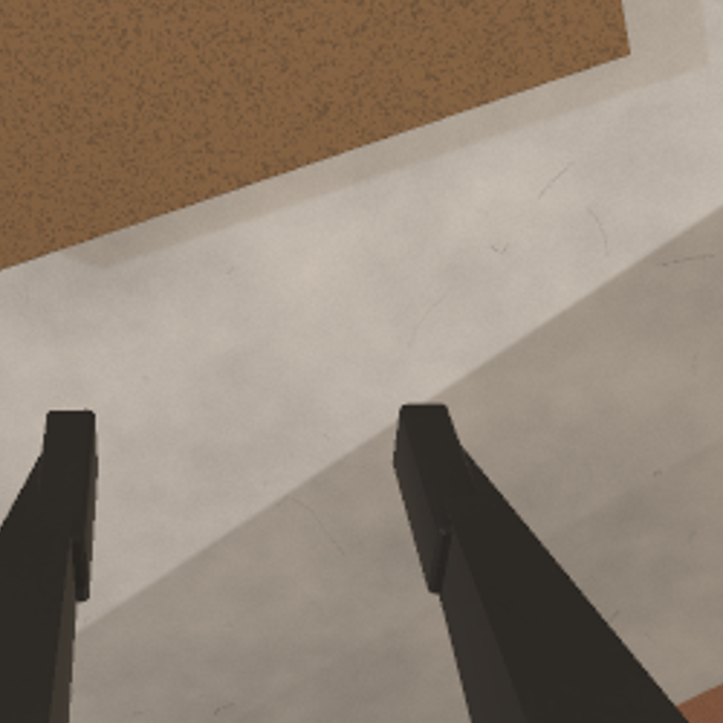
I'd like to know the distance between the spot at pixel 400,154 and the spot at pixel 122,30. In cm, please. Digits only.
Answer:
8.6
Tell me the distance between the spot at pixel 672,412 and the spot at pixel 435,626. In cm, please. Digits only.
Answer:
11.3
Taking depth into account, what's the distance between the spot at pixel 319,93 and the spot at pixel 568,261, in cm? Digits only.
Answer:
10.1
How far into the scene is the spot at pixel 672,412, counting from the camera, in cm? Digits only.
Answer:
33.8
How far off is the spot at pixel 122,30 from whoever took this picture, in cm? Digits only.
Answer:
21.1
